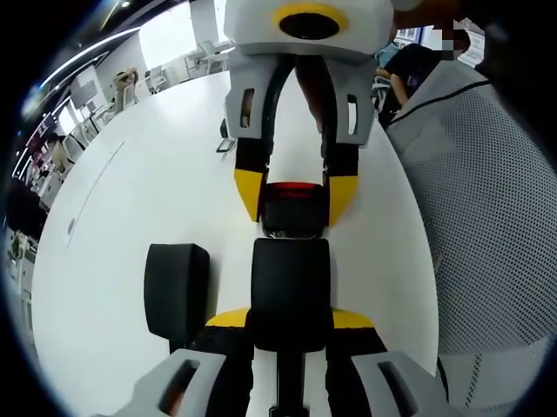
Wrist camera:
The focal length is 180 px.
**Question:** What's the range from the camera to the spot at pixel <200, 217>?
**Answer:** 17.2 centimeters

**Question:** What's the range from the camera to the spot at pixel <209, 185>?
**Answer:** 19.2 centimeters

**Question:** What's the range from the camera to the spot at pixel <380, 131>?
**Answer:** 24.3 centimeters

